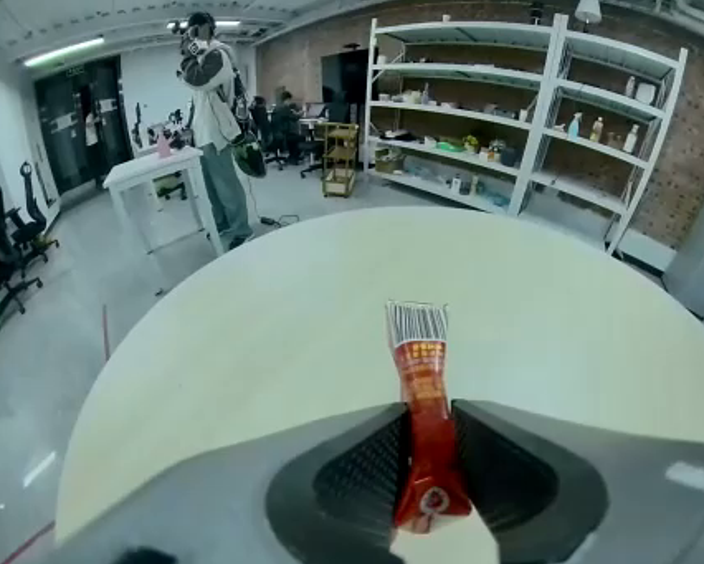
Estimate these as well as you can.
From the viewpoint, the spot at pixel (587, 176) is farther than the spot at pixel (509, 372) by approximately 1.45 m.
